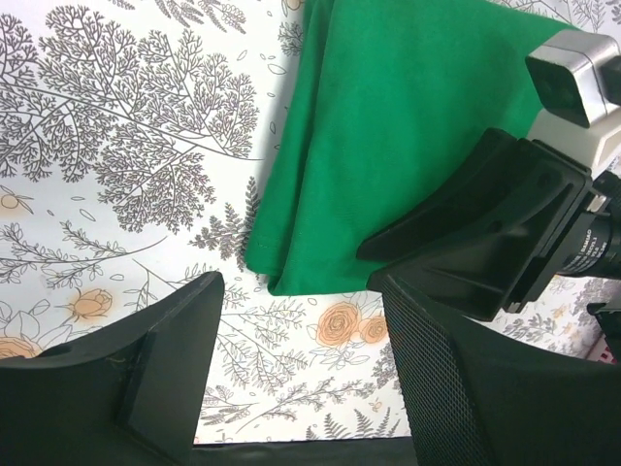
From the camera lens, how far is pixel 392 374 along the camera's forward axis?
13.91 inches

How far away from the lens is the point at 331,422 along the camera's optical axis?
0.338 meters

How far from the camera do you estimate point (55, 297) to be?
20.3 centimetres

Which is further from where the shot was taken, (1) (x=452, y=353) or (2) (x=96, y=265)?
(2) (x=96, y=265)

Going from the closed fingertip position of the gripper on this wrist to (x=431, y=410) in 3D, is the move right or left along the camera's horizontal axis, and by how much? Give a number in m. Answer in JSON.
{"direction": "right", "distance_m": 0.033}

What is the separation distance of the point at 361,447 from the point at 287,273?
0.238 metres

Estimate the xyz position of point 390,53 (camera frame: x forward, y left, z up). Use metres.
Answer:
(0.207, -0.048, 0.100)

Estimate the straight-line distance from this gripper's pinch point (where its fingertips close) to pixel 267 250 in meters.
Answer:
0.088

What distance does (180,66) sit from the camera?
0.630 ft

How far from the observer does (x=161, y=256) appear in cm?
22.1

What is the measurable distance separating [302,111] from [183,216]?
90 millimetres

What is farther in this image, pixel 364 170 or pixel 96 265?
pixel 364 170

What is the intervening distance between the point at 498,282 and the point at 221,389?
0.653ft

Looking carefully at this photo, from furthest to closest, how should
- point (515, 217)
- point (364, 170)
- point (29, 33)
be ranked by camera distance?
point (364, 170) → point (515, 217) → point (29, 33)

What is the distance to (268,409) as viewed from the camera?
0.299 meters

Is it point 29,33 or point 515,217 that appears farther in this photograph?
point 515,217

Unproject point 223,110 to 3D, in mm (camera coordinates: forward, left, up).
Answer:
(208, 43, 69)

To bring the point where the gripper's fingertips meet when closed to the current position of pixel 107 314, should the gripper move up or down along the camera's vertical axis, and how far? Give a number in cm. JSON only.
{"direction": "down", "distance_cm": 2.7}

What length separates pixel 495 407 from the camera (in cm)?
6.1

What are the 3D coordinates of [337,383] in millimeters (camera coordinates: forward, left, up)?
(324, -29, -126)

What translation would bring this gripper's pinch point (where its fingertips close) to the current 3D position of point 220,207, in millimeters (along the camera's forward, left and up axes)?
(77, 47, 35)

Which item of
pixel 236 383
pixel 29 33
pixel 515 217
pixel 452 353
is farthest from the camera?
pixel 236 383

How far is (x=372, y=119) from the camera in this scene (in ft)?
0.721

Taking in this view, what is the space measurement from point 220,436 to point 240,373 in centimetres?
5.7

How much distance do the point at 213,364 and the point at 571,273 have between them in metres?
0.242

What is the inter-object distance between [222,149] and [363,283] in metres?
0.137

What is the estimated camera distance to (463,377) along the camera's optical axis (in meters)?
0.073
